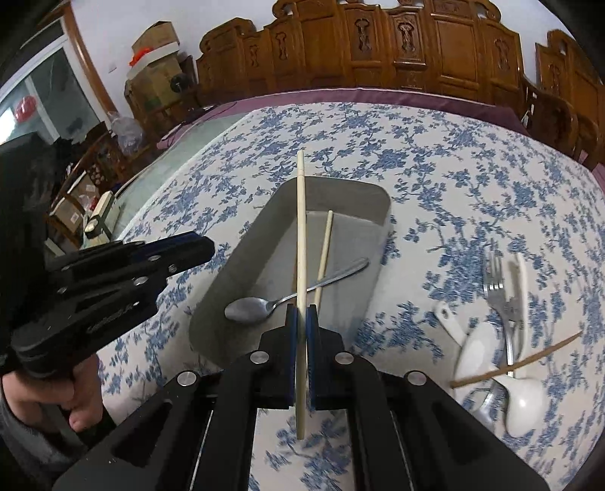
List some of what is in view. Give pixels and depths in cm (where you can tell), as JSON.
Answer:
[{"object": "brown chopstick", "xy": [518, 364]}, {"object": "long pale chopstick", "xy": [300, 226], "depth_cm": 14.2}, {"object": "grey tray", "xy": [374, 211], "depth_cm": 24.0}, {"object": "metal spoon", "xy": [249, 308], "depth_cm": 21.9}, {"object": "metal fork", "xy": [495, 283], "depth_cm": 17.4}]

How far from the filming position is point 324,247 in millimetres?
250

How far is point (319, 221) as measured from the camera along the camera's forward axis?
27.7 centimetres

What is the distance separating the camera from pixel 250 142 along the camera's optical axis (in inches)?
18.92

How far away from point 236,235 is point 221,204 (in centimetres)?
9.2

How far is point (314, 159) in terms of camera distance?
1.197 feet

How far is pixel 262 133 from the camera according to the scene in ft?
1.639

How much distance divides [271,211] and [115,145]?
1688 mm

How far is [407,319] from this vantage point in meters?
0.186

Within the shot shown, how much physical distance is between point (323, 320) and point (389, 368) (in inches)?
2.92

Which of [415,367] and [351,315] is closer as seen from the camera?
[415,367]

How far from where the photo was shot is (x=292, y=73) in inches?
41.12

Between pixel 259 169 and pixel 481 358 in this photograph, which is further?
pixel 259 169

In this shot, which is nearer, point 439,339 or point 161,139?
point 439,339

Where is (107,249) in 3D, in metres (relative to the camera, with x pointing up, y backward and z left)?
(0.004, -0.128, 0.142)

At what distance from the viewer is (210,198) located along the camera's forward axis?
379mm

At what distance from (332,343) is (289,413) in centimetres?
12.1

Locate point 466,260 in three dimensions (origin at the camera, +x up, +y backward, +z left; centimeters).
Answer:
(-0.5, -20.0, -17.3)
